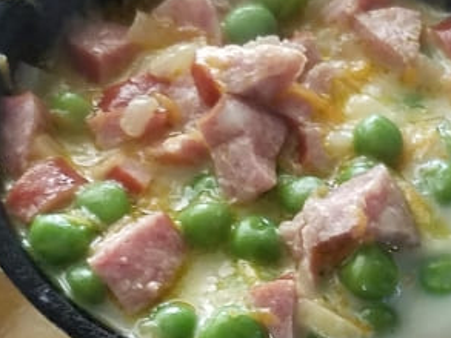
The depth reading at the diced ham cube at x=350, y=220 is 339 mm.
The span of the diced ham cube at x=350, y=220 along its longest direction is 18 mm.
